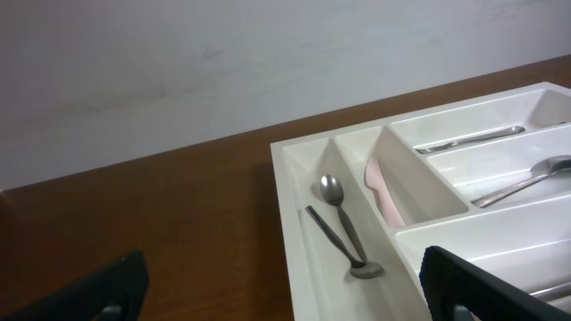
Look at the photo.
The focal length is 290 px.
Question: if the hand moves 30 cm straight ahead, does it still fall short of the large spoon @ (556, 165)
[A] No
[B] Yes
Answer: A

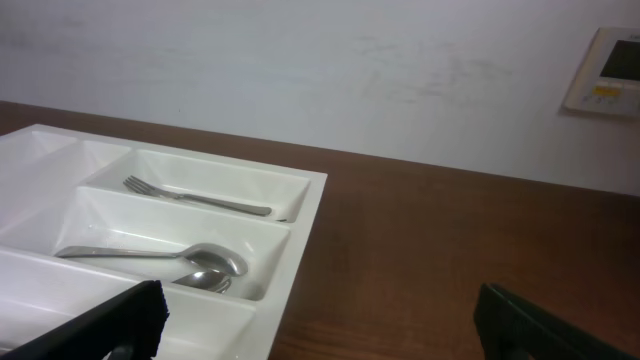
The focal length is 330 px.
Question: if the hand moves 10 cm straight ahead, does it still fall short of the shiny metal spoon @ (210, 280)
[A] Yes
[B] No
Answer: A

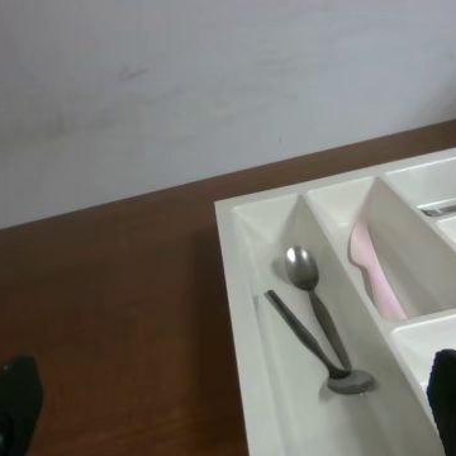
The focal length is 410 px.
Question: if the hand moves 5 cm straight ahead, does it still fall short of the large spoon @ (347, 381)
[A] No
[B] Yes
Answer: B

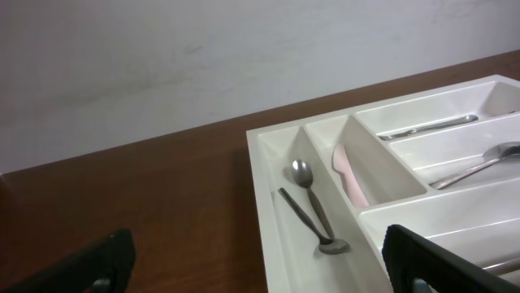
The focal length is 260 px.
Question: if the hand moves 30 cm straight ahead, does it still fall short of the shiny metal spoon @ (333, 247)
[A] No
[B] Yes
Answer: A

